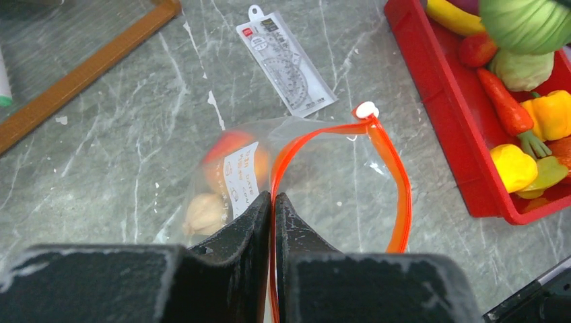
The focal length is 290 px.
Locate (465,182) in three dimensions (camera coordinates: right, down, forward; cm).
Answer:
(28.0, 3.0, 44.6)

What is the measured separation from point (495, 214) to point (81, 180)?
1.801ft

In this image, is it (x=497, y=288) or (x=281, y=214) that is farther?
(x=497, y=288)

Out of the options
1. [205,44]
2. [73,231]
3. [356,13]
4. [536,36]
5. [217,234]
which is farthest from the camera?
[356,13]

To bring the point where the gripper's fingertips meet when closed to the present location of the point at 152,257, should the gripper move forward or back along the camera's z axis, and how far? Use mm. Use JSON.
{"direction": "back", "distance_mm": 115}

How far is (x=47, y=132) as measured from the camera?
335 mm

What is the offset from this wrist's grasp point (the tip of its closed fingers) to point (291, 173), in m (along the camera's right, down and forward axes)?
(0.016, -0.004, 0.251)

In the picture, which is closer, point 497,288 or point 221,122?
point 221,122

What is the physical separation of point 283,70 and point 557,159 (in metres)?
0.474

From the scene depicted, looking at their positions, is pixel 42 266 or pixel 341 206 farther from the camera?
pixel 341 206

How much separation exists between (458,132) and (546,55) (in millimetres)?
223

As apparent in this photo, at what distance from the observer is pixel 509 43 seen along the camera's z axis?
0.885ft

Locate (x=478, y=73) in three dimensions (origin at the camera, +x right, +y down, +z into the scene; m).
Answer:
(0.362, -0.169, 0.537)

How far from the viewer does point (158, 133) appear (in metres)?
0.368

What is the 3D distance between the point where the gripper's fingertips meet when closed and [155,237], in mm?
244

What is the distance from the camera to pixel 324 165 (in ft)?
1.367

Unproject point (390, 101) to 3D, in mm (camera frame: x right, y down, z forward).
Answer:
(176, -102, 481)

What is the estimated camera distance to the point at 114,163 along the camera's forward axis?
0.345m

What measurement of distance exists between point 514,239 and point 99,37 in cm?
69.2

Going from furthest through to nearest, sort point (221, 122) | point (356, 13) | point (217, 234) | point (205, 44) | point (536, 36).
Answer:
point (356, 13) > point (205, 44) > point (221, 122) > point (536, 36) > point (217, 234)

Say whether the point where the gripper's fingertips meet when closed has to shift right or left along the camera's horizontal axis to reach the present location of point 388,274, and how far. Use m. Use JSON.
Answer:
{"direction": "right", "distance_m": 0.018}

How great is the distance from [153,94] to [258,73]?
0.150 meters

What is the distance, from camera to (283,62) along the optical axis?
1.458 ft

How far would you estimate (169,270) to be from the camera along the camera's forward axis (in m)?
0.033

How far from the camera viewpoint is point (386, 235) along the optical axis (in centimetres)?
41.1

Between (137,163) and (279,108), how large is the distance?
0.668 feet

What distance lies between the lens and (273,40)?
1.476ft
